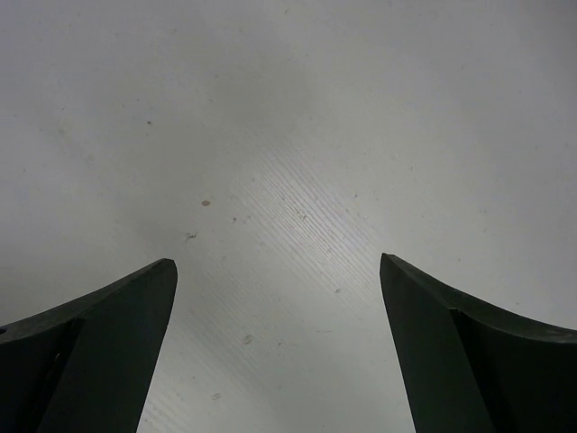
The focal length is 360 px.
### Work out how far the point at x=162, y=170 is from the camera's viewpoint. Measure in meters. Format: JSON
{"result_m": 0.257}

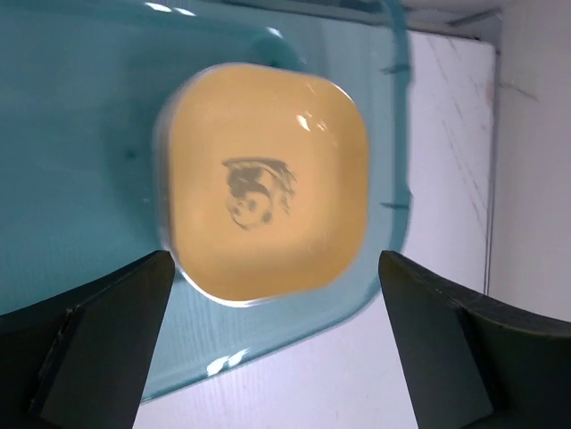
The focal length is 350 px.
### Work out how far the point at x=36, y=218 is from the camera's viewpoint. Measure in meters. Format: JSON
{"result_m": 0.211}

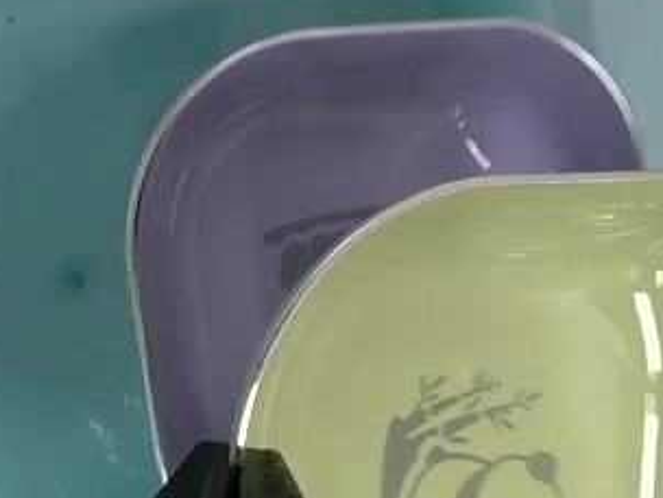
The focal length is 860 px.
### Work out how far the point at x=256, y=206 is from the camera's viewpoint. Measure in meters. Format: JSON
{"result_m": 0.243}

